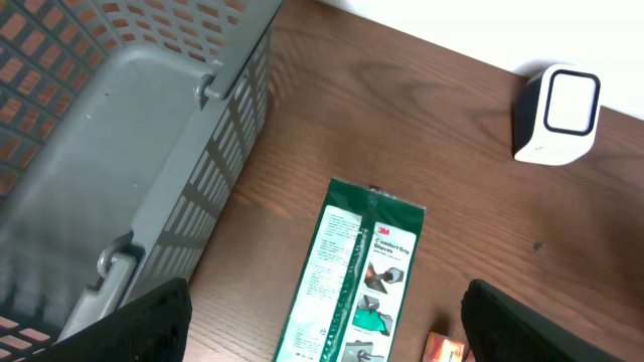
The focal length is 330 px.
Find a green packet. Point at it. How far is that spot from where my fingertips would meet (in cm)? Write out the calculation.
Where the fingertips would meet: pixel (321, 296), depth: about 9.5 cm
Green packet: pixel (343, 320), depth: about 40.3 cm
Forward = object depth - fingertip depth = 40.3 - 9.5 = 30.8 cm
Right of the fingertips: about 2.5 cm
Down from the fingertips: about 13.8 cm
Straight-line distance = sqrt(forward^2 + right^2 + down^2) = sqrt(30.8^2 + 2.5^2 + 13.8^2) = 33.8 cm
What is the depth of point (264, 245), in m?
0.43
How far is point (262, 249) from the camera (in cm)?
42.7
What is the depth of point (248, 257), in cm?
42.3
